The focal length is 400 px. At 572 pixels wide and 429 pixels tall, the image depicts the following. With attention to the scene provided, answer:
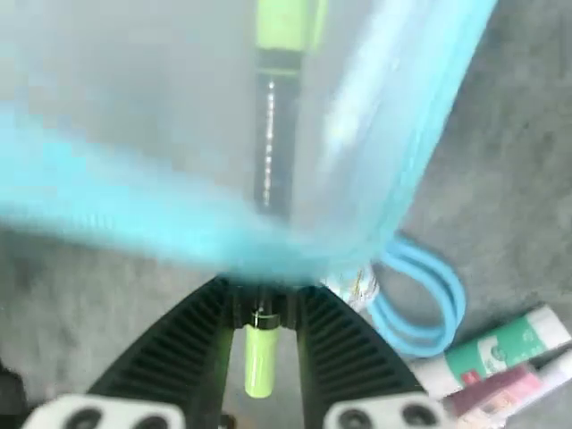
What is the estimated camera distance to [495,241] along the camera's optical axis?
19.6 centimetres

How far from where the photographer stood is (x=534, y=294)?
0.21m

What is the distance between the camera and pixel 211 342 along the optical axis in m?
0.10

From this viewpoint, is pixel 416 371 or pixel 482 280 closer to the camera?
pixel 482 280

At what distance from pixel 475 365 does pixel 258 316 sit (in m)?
0.15

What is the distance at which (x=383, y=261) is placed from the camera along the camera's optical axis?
203 millimetres

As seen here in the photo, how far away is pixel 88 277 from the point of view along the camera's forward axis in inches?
8.39

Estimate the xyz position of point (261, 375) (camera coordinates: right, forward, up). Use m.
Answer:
(-0.011, 0.135, -0.054)

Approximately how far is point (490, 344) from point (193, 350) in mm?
177

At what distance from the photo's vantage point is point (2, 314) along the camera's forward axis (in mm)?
226

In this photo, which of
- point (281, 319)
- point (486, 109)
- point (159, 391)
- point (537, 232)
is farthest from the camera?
point (537, 232)

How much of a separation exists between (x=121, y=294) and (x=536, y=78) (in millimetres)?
221

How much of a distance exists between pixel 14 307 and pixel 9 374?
57mm

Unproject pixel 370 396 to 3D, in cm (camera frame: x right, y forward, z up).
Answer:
(1.5, 8.1, -3.7)

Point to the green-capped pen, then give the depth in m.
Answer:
(257, 362), 0.132 m

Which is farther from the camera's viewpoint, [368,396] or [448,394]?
[448,394]

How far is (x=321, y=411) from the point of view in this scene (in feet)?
0.27

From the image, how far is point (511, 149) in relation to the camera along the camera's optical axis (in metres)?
0.17
